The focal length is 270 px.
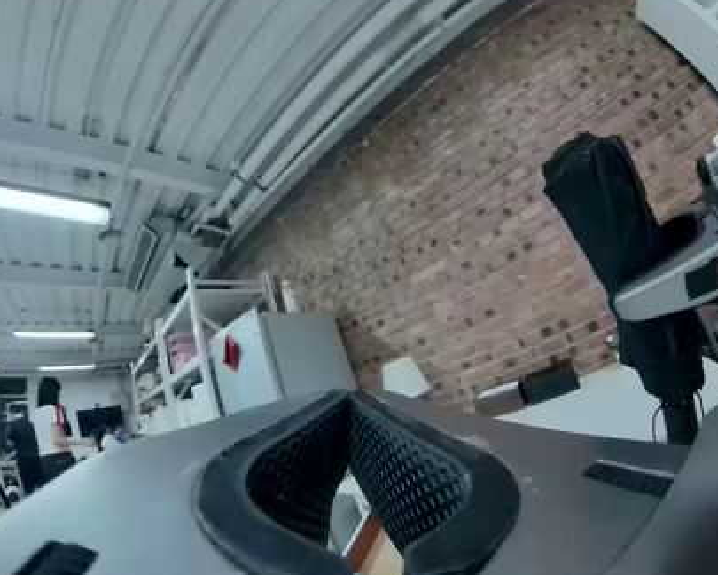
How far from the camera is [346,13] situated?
1.08 meters

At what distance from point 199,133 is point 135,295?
107.86 inches

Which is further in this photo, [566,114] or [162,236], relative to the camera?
[162,236]

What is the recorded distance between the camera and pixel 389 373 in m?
1.19

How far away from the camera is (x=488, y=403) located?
3.299ft

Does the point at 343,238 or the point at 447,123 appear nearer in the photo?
the point at 447,123

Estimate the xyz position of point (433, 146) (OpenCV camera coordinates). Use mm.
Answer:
(389, -710, 1235)

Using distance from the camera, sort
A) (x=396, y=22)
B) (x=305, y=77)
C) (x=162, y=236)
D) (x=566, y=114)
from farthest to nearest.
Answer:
(x=162, y=236)
(x=305, y=77)
(x=396, y=22)
(x=566, y=114)

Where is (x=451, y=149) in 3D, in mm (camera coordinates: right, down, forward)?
(461, -664, 1183)

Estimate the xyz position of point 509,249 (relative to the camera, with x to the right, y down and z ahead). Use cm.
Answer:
(64.1, -15.2, 105.8)

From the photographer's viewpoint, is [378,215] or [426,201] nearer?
[426,201]

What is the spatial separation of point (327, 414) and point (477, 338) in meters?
1.18

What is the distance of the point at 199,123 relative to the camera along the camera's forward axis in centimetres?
140.8

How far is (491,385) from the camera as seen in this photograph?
109.9 cm

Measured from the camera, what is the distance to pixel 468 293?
116.4 cm

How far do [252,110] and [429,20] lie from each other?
1.23m

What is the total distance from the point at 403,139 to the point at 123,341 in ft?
17.59

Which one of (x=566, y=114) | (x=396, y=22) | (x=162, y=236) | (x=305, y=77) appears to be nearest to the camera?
(x=566, y=114)

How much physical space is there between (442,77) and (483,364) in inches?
57.94

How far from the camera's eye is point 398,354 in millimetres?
1373

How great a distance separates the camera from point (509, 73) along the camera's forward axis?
38.45 inches

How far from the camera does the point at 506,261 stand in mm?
1068

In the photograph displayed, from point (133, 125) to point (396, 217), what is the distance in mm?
1757
